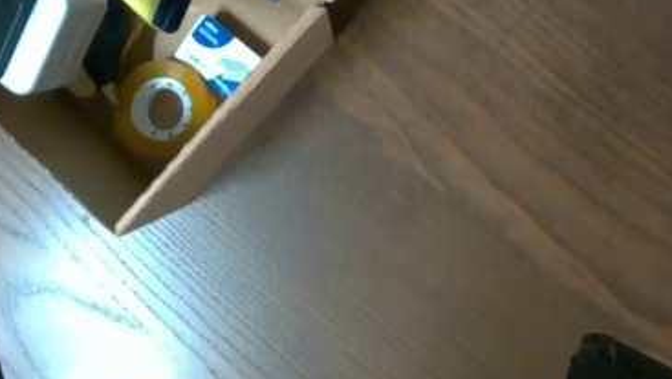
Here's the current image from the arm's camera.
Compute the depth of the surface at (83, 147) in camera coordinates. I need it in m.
0.301 metres
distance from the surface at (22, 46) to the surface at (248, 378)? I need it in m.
0.248 metres
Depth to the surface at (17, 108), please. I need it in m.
0.276 metres
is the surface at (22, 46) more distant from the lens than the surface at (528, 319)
no
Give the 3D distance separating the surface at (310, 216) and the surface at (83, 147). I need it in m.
0.132 metres
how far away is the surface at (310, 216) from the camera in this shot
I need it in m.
0.349 metres
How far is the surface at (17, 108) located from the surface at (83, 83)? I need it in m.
0.052 metres
